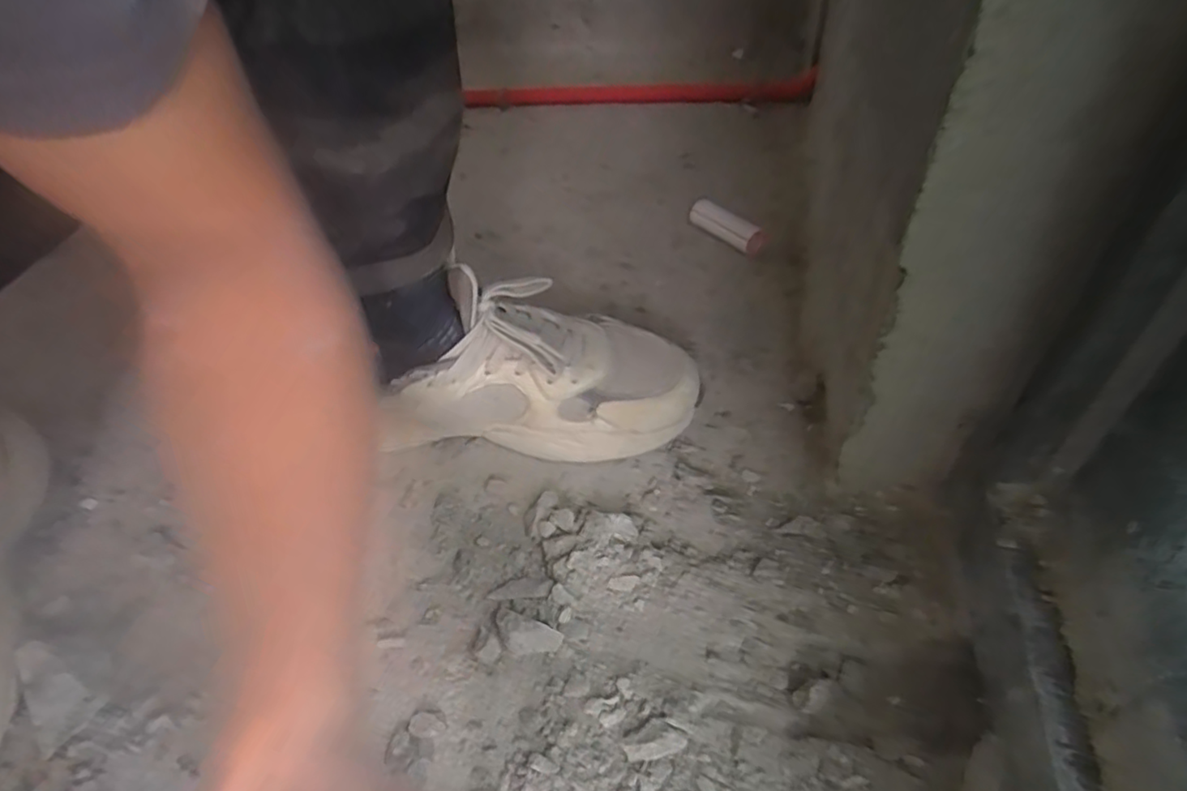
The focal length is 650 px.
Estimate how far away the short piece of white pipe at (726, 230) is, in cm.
61.8
